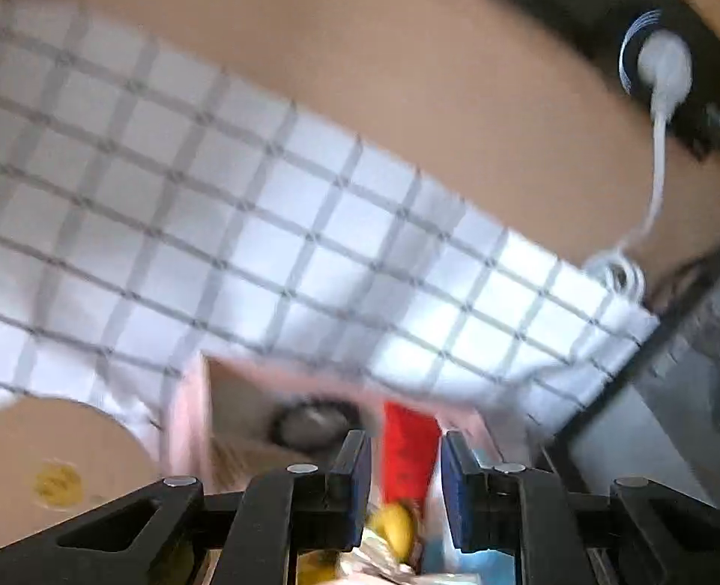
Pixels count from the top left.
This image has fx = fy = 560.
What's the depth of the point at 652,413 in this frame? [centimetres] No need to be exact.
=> 40 centimetres
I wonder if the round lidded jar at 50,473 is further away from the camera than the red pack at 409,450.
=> no
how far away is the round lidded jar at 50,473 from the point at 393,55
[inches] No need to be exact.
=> 11 inches
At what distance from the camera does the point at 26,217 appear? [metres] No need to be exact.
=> 0.27 metres
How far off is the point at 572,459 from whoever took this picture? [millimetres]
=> 448 millimetres
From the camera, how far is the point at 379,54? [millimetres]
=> 315 millimetres
